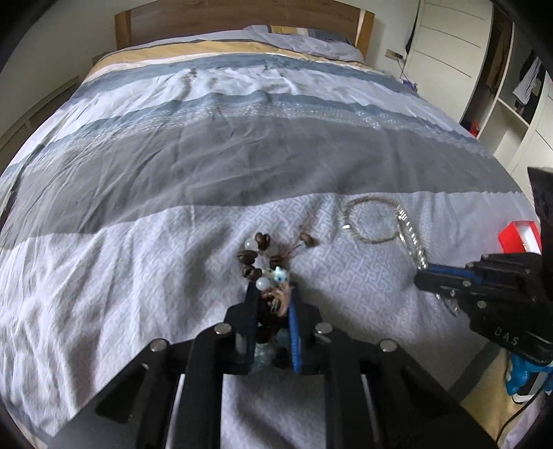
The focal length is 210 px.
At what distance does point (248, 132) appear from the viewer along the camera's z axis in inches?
8.50

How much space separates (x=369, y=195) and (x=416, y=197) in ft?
0.223

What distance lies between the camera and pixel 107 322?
0.299ft

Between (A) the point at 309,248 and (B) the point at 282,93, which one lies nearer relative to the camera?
(A) the point at 309,248

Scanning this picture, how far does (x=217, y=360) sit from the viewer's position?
0.063m

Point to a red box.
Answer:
[518, 237]

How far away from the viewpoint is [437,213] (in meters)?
0.181

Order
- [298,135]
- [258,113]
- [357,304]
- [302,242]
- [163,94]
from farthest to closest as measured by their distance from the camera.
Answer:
[163,94] → [258,113] → [298,135] → [302,242] → [357,304]

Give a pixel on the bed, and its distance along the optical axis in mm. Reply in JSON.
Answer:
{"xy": [242, 155], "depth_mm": 188}

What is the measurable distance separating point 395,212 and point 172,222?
0.185m

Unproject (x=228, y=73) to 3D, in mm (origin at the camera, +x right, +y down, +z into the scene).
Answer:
(-115, -411, 423)

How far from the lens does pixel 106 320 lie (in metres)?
0.092

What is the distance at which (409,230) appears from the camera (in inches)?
6.29

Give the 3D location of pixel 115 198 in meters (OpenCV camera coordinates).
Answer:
(-0.140, -0.030, 0.148)

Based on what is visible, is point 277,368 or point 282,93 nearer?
point 277,368

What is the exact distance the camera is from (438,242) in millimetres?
157

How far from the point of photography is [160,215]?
0.462ft

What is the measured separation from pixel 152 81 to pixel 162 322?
0.613 meters
